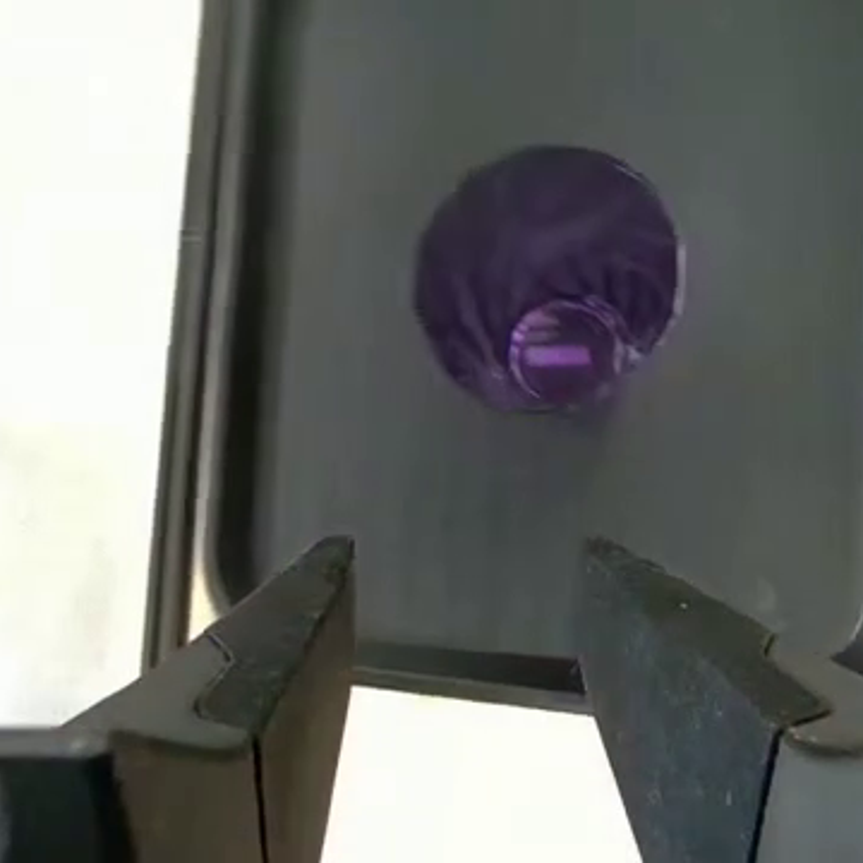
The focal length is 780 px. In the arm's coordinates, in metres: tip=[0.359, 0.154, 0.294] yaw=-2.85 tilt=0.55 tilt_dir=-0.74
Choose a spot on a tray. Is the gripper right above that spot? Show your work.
Tray: at (749, 468)
Spot straight below the gripper: (599, 541)
Gap right in the image ≈ 0.072 m
Gap up in the image ≈ 0.036 m
Image right, in the arm's axes = (cos(yaw), sin(yaw)) = (cos(-2.85), sin(-2.85)) = (-0.958, -0.287)
Image up, in the arm's axes = (-sin(yaw), cos(yaw)) = (0.287, -0.958)
Move = gap right × image right + gap up × image up = 0.072 × (-0.958, -0.287) + 0.036 × (0.287, -0.958) = (-0.059, -0.055) m
Target = tip + move = (0.359, 0.154) + (-0.059, -0.055) = (0.300, 0.099) m
Length of the move = √((-0.059)² + (-0.055)²) = 0.081 m
Lined up (within 0.02 m)? 0.081 ≥ 0.02, so no
